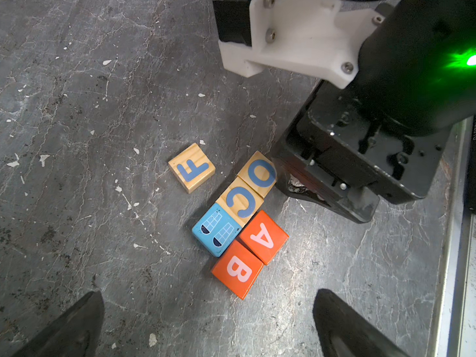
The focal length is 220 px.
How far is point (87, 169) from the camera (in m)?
0.194
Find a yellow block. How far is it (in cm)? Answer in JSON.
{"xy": [240, 200], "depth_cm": 18.2}
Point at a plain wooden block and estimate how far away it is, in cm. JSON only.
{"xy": [258, 173], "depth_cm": 18.9}
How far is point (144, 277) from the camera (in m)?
0.172
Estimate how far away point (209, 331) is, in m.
0.164
